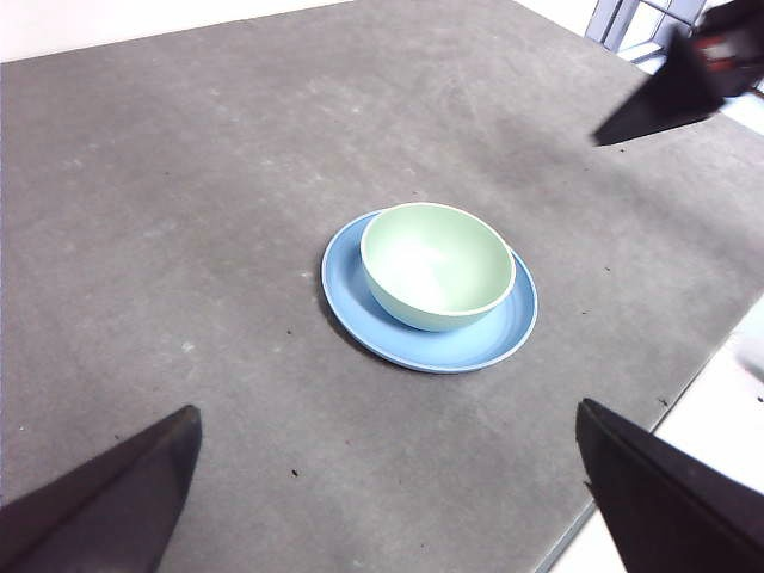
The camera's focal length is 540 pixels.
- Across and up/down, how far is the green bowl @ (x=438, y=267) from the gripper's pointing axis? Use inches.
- 1.8 in right / 3.9 in down
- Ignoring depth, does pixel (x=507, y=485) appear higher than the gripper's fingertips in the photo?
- no
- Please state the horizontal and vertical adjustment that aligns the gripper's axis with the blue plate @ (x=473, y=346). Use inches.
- 2.8 in right / 5.6 in down
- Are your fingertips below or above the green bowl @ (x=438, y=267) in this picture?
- below
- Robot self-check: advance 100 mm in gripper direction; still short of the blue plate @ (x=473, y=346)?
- yes
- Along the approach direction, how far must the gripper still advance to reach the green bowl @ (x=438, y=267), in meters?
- around 0.401 m
